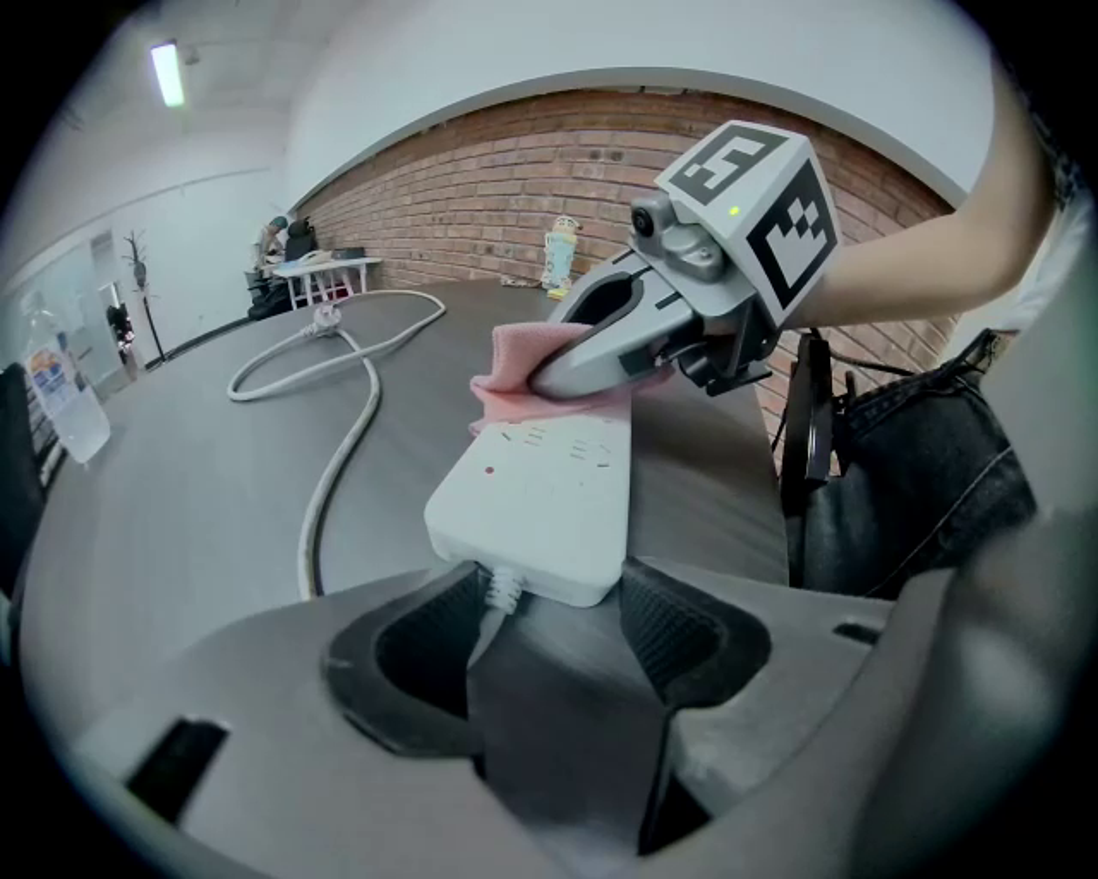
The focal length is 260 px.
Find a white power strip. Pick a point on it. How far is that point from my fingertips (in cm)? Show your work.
Where the fingertips would meet: at (566, 554), depth ≈ 11.0 cm
White power strip: at (536, 490), depth ≈ 11.5 cm
Ahead = object depth − fingertip depth = 11.5 − 11.0 = 0.5 cm
Right of the fingertips ≈ -1.4 cm
Down from the fingertips ≈ -2.9 cm
Total distance = √(ahead² + right² + down²) = √(0.5² + (-1.4)² + (-2.9)²) = 3.3 cm
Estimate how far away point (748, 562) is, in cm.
12.9
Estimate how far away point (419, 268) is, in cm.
119.8
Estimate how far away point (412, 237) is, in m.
1.121
